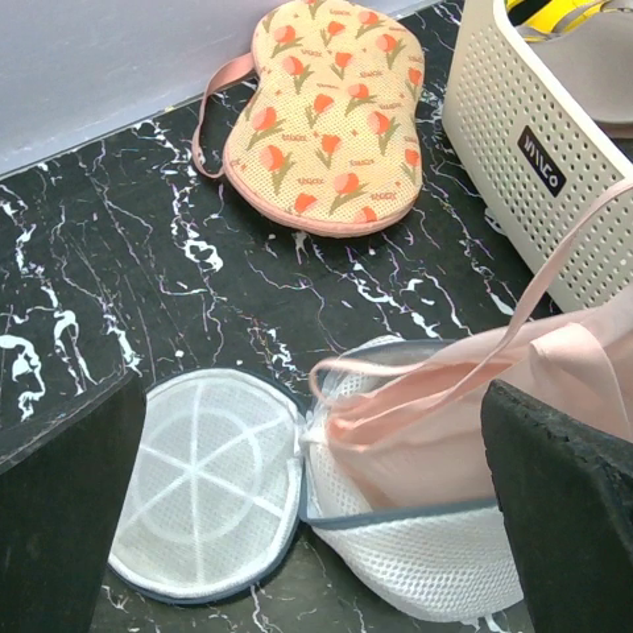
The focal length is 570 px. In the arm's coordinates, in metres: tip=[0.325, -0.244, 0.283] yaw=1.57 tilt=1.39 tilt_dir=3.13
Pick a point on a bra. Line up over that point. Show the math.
Bra: at (559, 383)
Going straight down, the gripper lands at: (294, 549)
Gap right in the image ≈ 0.083 m
Gap up in the image ≈ 0.018 m
Image right, in the arm's axes = (cos(yaw), sin(yaw)) = (cos(1.57), sin(1.57)) = (0.001, 1.000)
Image up, in the arm's axes = (-sin(yaw), cos(yaw)) = (-1.000, 0.001)
Move = gap right × image right + gap up × image up = 0.083 × (0.001, 1.000) + 0.018 × (-1.000, 0.001) = (-0.018, 0.083) m
New position = tip + move = (0.325, -0.244) + (-0.018, 0.083) = (0.307, -0.161) m
Length of the move = √((-0.018)² + 0.083²) = 0.085 m
Lined up before moving (within 0.02 m)? 0.085 ≥ 0.02, so no
